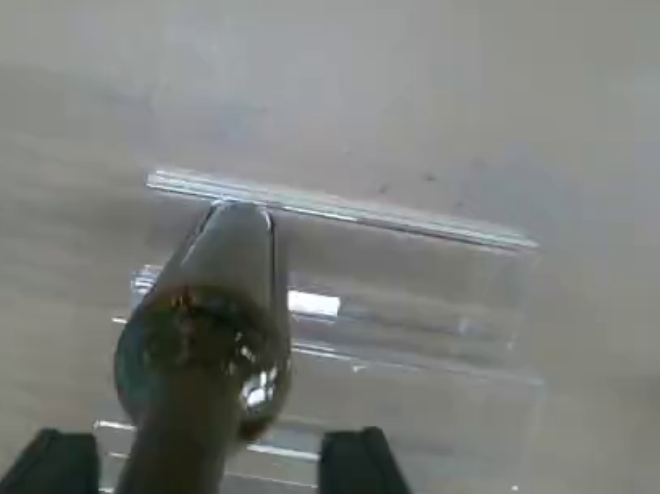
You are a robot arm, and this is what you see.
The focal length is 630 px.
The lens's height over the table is 0.47 metres.
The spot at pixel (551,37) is 0.00 metres above the table.
